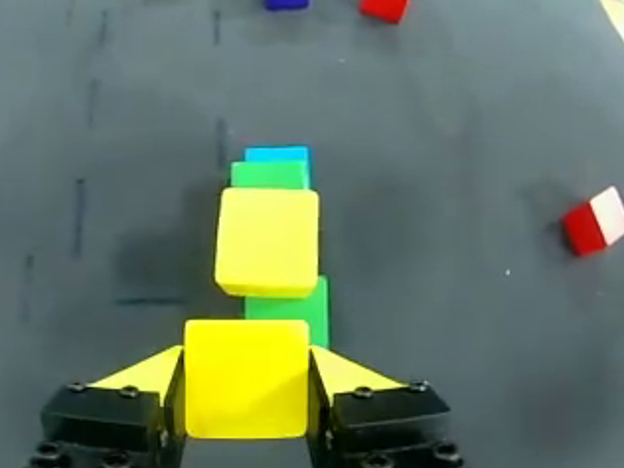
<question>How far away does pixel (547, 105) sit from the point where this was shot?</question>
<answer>25.8 centimetres</answer>
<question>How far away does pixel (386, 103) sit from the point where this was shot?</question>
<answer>24.3 centimetres</answer>
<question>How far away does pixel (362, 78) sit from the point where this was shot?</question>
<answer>24.6 centimetres</answer>
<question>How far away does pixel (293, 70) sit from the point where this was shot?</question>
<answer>24.3 centimetres</answer>
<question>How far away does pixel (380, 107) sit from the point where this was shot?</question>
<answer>24.2 centimetres</answer>
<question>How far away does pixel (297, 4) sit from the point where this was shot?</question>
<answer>25.3 centimetres</answer>
